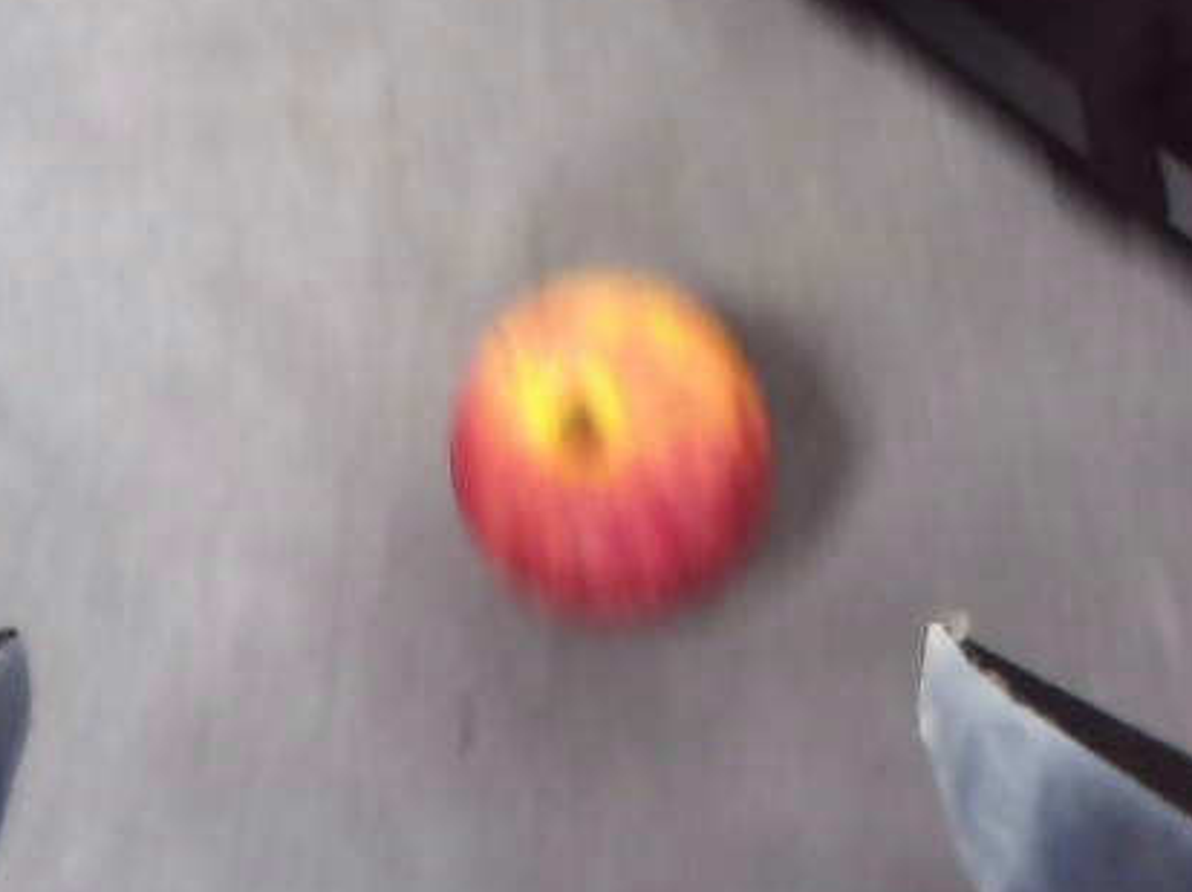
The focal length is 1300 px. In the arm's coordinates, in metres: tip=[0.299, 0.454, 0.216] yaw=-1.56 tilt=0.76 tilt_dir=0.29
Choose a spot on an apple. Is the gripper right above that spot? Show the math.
Apple: at (616, 425)
Going straight down, the gripper lands at: (692, 795)
Error right in the image ≈ -0.006 m
Error up in the image ≈ 0.070 m
Image right, in the arm's axes = (cos(yaw), sin(yaw)) = (cos(-1.56), sin(-1.56)) = (0.011, -1.000)
Image up, in the arm's axes = (-sin(yaw), cos(yaw)) = (1.000, 0.011)
Move = error right × image right + error up × image up = -0.006 × (0.011, -1.000) + 0.070 × (1.000, 0.011) = (0.070, 0.007) m
New position = tip + move = (0.299, 0.454) + (0.070, 0.007) = (0.369, 0.461) m
Distance to move = √(0.070² + 0.007²) = 0.070 m
Lined up (within 0.02 m)? 0.070 ≥ 0.02, so no
